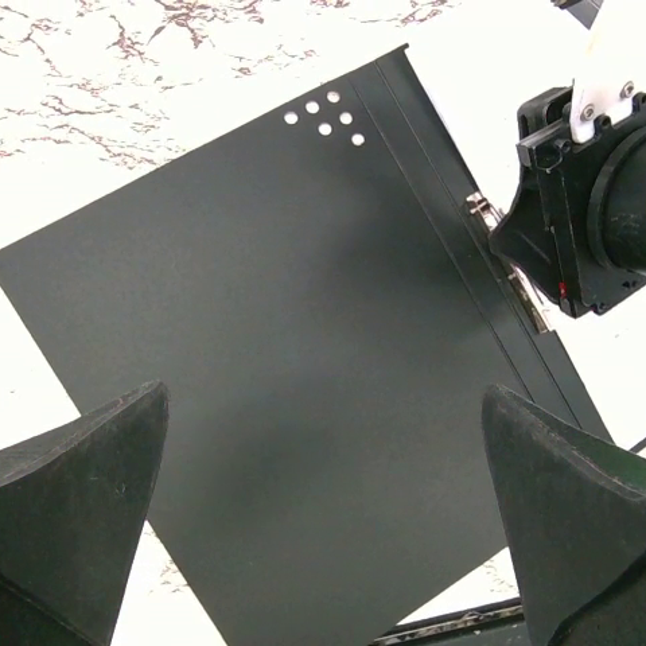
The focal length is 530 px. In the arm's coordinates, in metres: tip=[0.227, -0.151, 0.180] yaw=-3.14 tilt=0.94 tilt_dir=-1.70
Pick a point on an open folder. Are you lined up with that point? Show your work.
Open folder: at (276, 351)
Where the gripper would land, going straight down: (286, 377)
Error right in the picture ~ -0.006 m
Error up in the picture ~ 0.015 m
Picture right, in the arm's axes = (cos(yaw), sin(yaw)) = (cos(-3.14), sin(-3.14)) = (-1.000, -0.002)
Picture up, in the arm's axes = (-sin(yaw), cos(yaw)) = (0.002, -1.000)
Move = error right * picture right + error up * picture up = -0.006 * (-1.000, -0.002) + 0.015 * (0.002, -1.000) = (0.006, -0.015) m
Goal = tip + move = (0.227, -0.151) + (0.006, -0.015) = (0.233, -0.166) m
Distance to move = sqrt(0.006**2 + (-0.015)**2) = 0.016 m
Lined up (within 0.02 m)? 0.016 < 0.02, so yes
